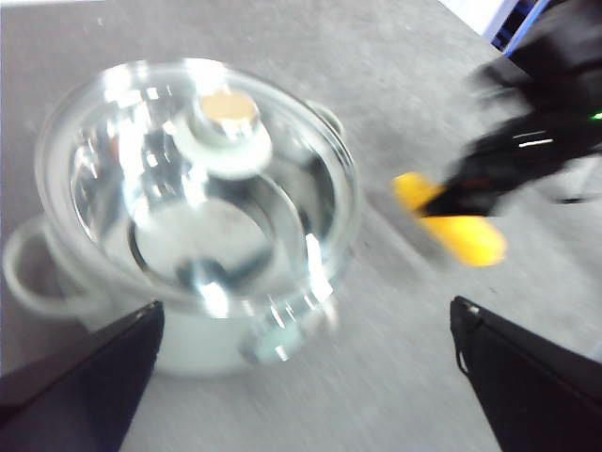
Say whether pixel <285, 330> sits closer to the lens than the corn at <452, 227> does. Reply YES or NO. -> YES
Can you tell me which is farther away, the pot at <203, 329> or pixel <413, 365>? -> Of the pot at <203, 329> and pixel <413, 365>, the one sitting further away is pixel <413, 365>.
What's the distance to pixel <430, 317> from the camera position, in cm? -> The camera sees pixel <430, 317> at a depth of 47.5 centimetres.
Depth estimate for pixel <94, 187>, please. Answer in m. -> Pixel <94, 187> has a depth from the camera of 0.328 metres.
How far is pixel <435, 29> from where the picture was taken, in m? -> Pixel <435, 29> has a depth from the camera of 0.891 metres.
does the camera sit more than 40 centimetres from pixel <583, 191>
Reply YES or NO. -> YES
